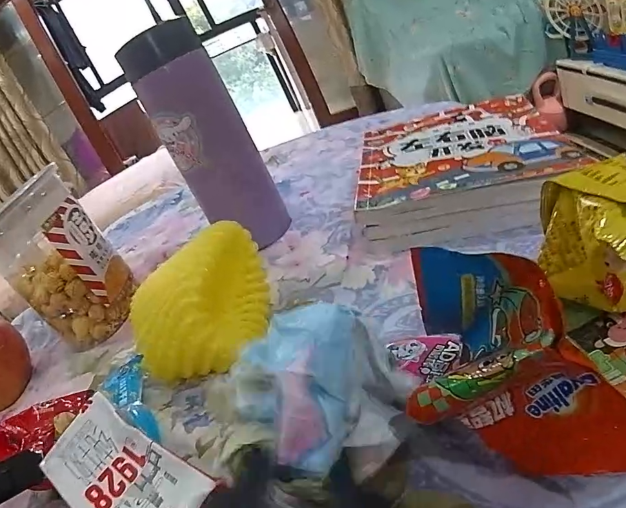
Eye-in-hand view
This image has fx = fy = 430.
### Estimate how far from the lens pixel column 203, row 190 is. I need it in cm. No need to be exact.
29 cm

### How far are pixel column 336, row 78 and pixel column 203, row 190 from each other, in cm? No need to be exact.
219 cm

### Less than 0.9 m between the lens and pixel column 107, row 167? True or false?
False

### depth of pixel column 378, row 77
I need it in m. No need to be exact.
1.93 m

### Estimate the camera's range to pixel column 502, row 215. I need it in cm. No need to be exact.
22 cm

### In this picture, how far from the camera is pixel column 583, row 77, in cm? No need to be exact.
115 cm

